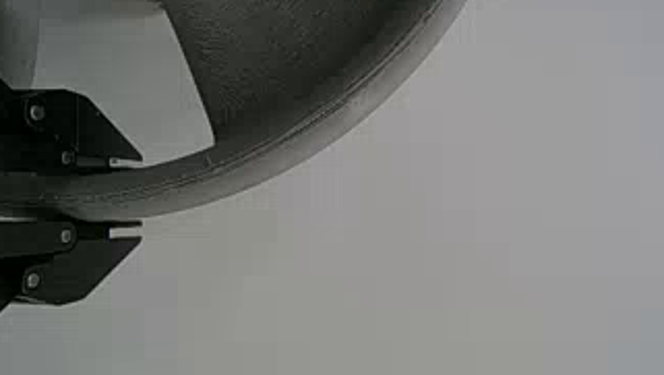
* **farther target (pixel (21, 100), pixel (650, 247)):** pixel (650, 247)
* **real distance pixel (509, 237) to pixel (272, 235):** 5.1 in
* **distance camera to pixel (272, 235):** 9.3 in
